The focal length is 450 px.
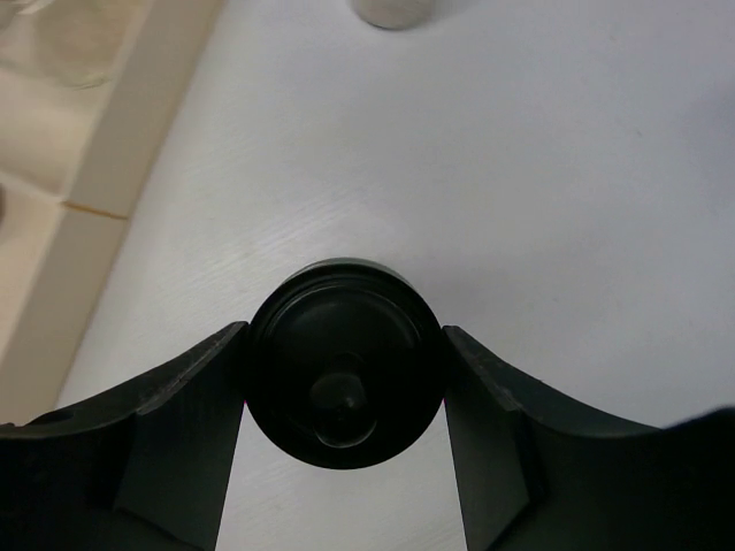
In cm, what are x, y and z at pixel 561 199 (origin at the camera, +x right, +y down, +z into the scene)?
(13.2, -5.1, 30.5)

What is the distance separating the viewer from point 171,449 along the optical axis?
88 mm

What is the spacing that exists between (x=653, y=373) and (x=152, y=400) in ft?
1.065

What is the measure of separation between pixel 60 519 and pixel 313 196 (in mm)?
258

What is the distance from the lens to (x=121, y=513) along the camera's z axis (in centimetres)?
7.0

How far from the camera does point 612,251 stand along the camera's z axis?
0.999 feet

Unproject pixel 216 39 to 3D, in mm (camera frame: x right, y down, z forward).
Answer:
(-103, -161, 305)

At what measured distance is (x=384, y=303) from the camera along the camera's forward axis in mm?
129

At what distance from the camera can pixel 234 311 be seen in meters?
0.301

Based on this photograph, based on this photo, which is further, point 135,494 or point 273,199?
point 273,199

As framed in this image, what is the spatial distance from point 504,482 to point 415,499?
0.816 feet

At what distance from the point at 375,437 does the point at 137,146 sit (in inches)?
9.45

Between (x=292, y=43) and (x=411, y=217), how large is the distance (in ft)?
0.472

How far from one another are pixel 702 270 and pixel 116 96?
38.0cm

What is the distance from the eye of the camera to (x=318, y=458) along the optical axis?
131mm

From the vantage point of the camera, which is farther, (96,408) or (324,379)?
(324,379)

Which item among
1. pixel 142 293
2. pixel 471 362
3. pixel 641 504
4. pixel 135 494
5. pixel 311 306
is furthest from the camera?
pixel 142 293

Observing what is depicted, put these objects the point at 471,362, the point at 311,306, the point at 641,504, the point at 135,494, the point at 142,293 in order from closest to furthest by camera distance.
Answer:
the point at 641,504
the point at 135,494
the point at 471,362
the point at 311,306
the point at 142,293

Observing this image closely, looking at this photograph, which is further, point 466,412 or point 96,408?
point 466,412

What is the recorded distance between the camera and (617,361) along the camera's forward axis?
30.3 centimetres

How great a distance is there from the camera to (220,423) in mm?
116

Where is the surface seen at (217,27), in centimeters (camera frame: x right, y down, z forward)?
(-10.2, -16.9, 30.5)

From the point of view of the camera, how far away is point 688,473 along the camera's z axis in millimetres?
38
